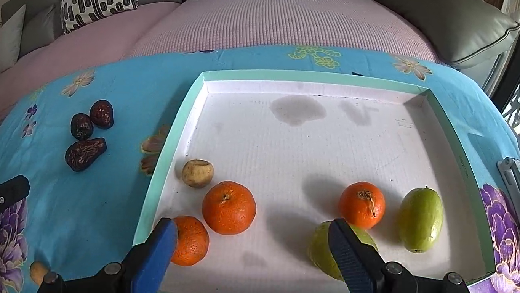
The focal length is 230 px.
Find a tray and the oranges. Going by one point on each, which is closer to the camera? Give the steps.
Tray: at (160, 172), depth ≈ 18.2 cm
Oranges: at (228, 207), depth ≈ 15.2 cm
Depths: 15.2 < 18.2
Closer: oranges
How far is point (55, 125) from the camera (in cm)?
28.1
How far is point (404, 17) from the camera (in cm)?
45.1
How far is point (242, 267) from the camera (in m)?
0.157
